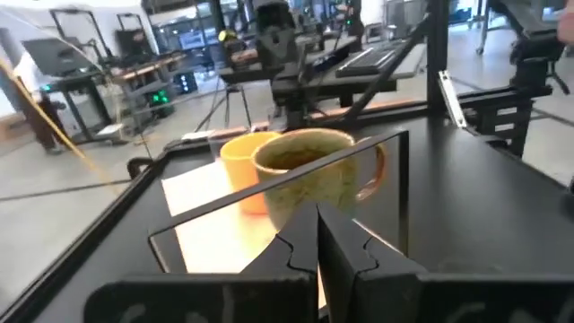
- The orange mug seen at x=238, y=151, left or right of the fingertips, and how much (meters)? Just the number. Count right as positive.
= -0.084
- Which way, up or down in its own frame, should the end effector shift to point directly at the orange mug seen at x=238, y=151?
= down
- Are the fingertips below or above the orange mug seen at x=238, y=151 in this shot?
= below
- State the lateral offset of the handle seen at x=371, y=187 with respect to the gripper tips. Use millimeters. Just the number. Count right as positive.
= +82
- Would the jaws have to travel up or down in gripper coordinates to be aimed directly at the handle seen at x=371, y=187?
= down
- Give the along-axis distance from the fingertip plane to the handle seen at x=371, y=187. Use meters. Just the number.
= 0.201
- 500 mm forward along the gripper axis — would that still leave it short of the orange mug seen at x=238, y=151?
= no
